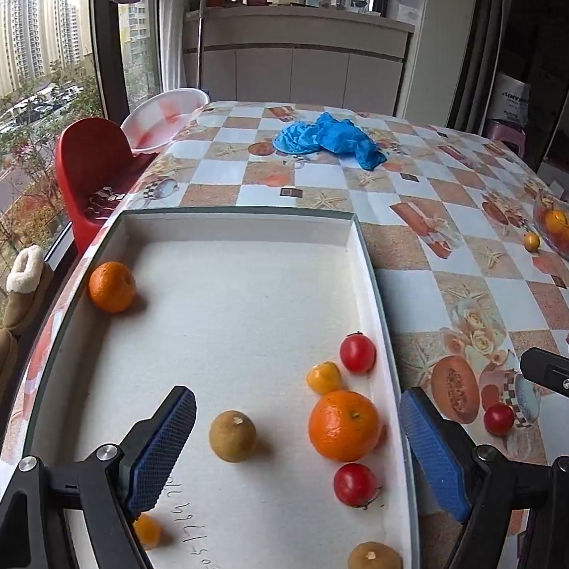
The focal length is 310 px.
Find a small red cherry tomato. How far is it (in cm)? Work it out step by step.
Pixel: (359, 352)
Endpoints: (344, 338), (371, 368)
Apparent span = sqrt((371 - 344)^2 + (368 - 338)^2) = 40 px
True span: about 2.5 cm
Depth = focal length * true span / apparent span = 310 * 2.5 / 40 = 19.4 cm
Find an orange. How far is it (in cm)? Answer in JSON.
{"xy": [345, 422], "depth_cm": 14.2}
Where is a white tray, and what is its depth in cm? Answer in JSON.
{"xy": [251, 296], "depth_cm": 22.7}
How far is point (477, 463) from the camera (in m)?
0.065
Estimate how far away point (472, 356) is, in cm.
21.1
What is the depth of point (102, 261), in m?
0.209
